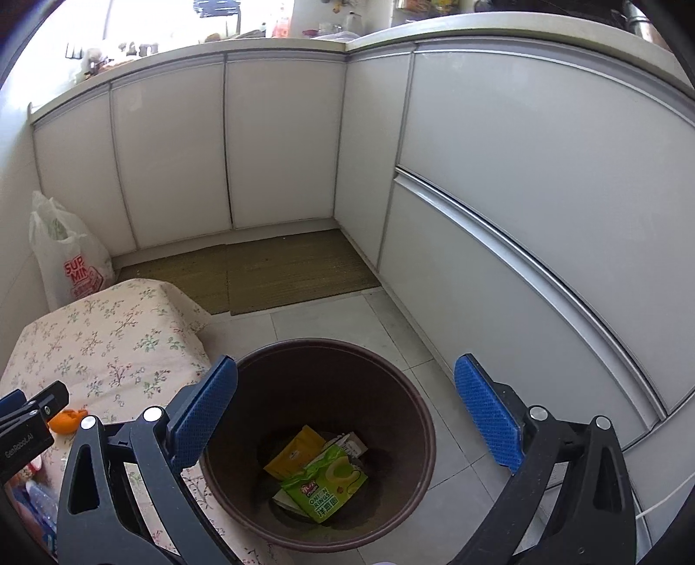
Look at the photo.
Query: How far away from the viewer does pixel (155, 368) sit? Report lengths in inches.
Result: Approx. 12 in.
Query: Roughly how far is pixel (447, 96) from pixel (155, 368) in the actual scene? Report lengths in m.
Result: Approx. 0.66 m.
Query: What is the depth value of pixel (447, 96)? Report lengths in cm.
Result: Approx. 38 cm.
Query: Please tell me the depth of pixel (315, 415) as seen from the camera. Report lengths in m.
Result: Approx. 0.45 m.
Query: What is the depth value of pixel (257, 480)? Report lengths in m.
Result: Approx. 0.38 m.
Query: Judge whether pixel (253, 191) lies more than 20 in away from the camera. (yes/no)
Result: Yes.
